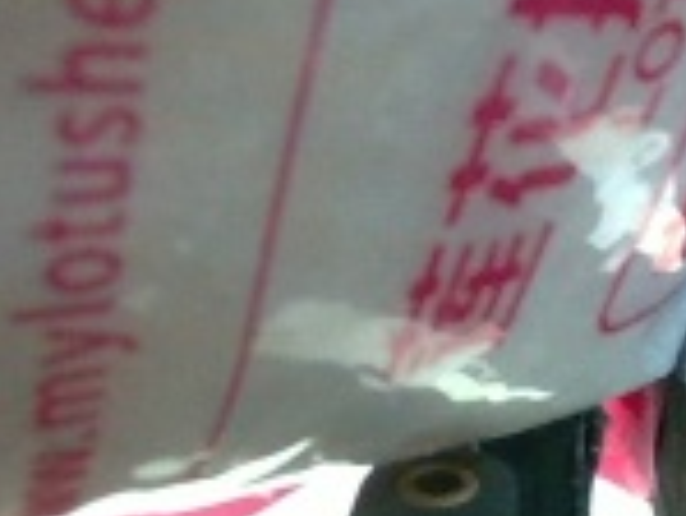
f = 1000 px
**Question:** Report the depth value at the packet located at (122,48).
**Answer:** Maybe 0.050 meters.

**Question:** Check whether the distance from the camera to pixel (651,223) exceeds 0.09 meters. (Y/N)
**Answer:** N

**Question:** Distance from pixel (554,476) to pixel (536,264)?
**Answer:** approx 0.022 meters

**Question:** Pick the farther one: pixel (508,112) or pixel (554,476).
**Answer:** I'd go with pixel (554,476).

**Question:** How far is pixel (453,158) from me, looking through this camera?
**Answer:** The depth is 0.060 meters.

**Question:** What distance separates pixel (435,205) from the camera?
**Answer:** I'd estimate 0.062 meters.

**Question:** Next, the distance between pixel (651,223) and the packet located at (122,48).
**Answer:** Best guess: 0.039 meters.

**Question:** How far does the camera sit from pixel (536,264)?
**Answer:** Close to 0.068 meters.

